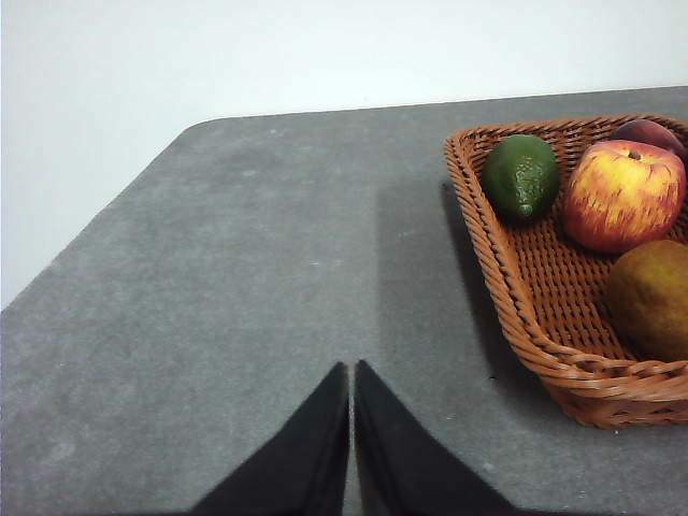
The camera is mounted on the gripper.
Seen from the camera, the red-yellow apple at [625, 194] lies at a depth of 295 mm.
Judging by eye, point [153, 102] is 712 mm from the camera.
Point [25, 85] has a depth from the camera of 699 mm.
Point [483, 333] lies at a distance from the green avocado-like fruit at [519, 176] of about 122 mm.
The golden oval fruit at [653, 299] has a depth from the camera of 242 mm.
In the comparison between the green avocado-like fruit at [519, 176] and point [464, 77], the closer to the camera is the green avocado-like fruit at [519, 176].
